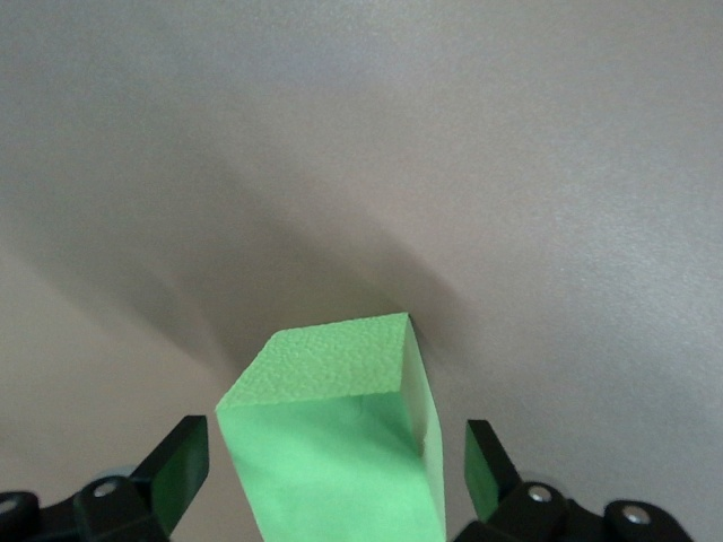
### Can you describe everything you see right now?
I see a light green block standing between the two black fingers of my gripper. The surface behind it is plain and greyish, with a soft shadow stretching away from the block.

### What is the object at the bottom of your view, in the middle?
A light green block.

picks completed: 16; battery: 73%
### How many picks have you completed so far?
I have completed 16 picks.

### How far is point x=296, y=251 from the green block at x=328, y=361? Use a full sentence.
The Euclidean distance from point x=296, y=251 to the green block at x=328, y=361 measures 5.2 centimeters.

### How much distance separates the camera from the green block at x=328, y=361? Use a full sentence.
The green block at x=328, y=361 has a depth from the camera of 14.9 centimeters.

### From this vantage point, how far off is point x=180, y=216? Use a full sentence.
Point x=180, y=216 is at a depth of 18.2 centimeters.

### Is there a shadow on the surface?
Yes, there is.

